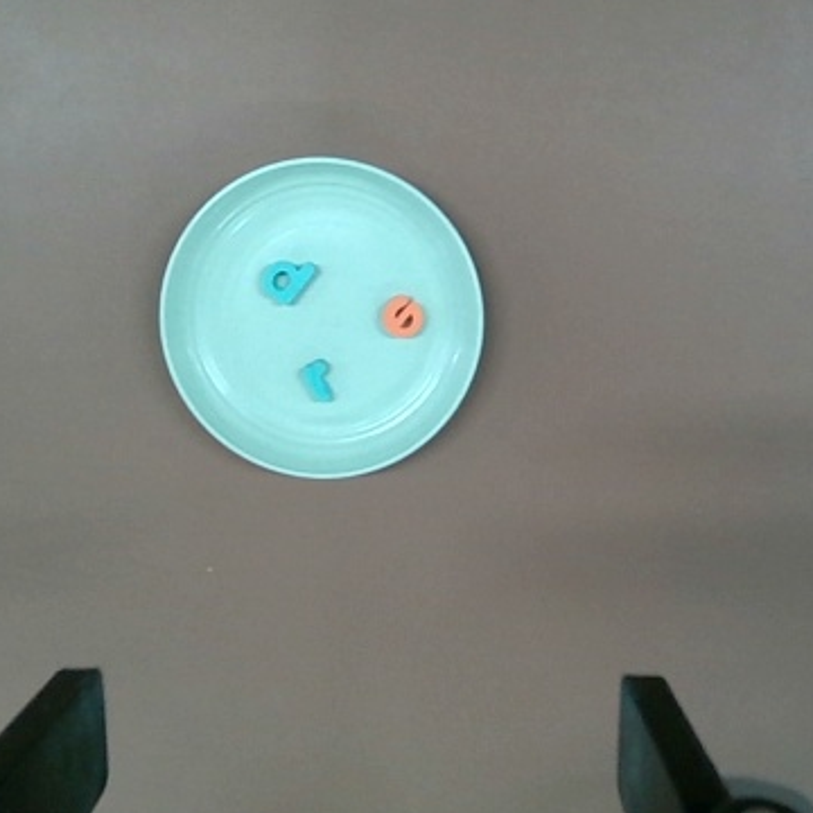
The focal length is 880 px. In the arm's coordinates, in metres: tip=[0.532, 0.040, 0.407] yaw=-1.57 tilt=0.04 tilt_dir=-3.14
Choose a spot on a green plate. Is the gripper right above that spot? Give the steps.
Green plate: pixel (231, 385)
Spot straight below the gripper: (405, 371)
Offset right in the picture ≈ -0.111 m
Offset up in the picture ≈ -0.007 m
Picture right, in the arm's axes = (cos(yaw), sin(yaw)) = (cos(-1.57), sin(-1.57)) = (0.001, -1.000)
Picture up, in the arm's axes = (-sin(yaw), cos(yaw)) = (1.000, 0.001)
Move = offset right × picture right + offset up × picture up = -0.111 × (0.001, -1.000) + (-0.007) × (1.000, 0.001) = (-0.007, 0.111) m
Target = tip + move = (0.532, 0.040) + (-0.007, 0.111) = (0.525, 0.151) m
Distance to move = √((-0.007)² + 0.111²) = 0.111 m
Lined up (within 0.02 m)? 0.111 ≥ 0.02, so no
